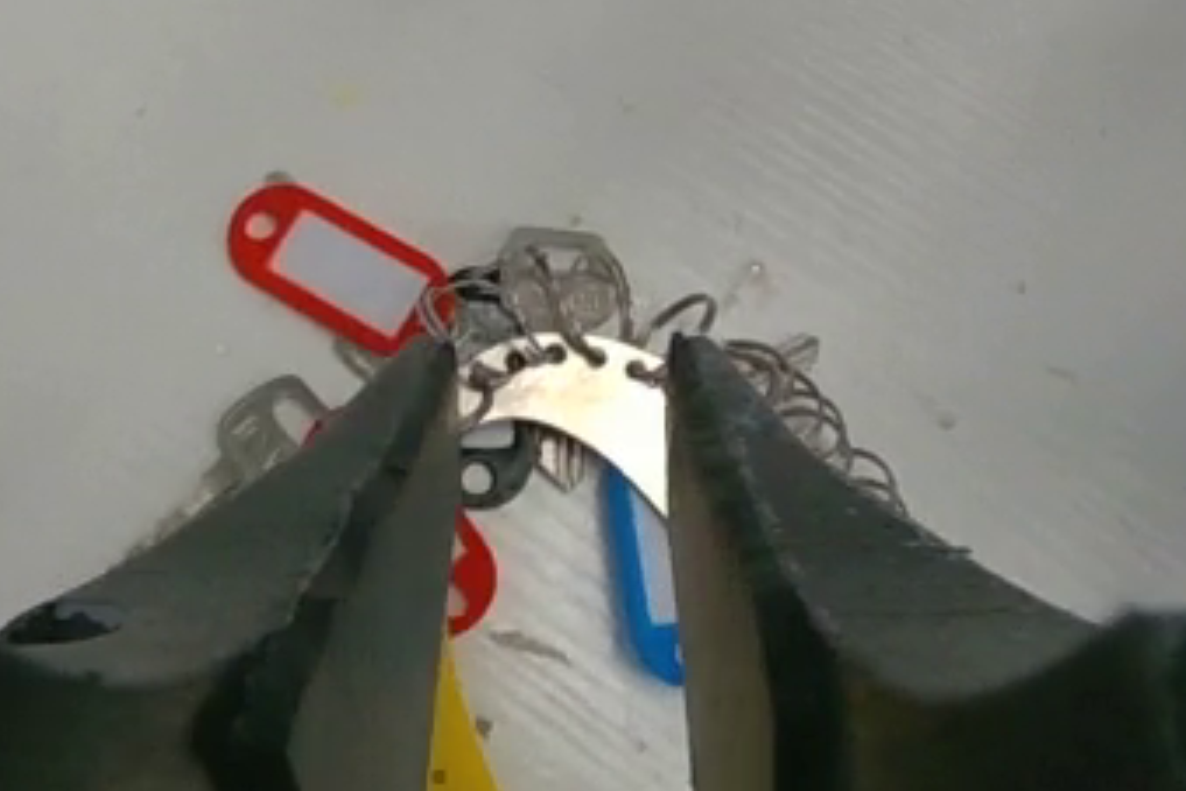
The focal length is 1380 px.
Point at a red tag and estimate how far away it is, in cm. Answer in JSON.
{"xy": [313, 253], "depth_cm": 27.8}
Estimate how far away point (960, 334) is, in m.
0.293
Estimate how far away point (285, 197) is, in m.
0.281
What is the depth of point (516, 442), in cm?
27.0
